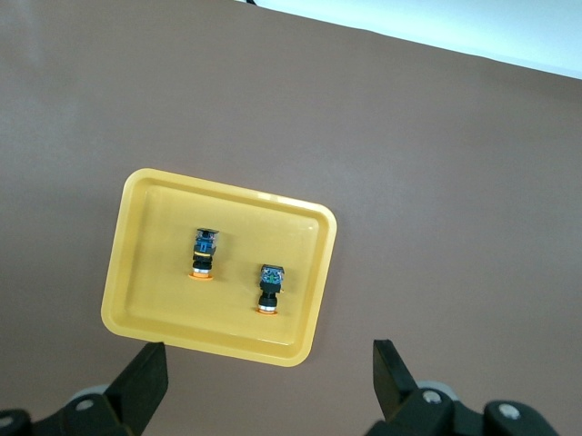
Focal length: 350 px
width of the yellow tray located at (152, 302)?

332 mm

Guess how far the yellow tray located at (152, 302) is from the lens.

572 mm

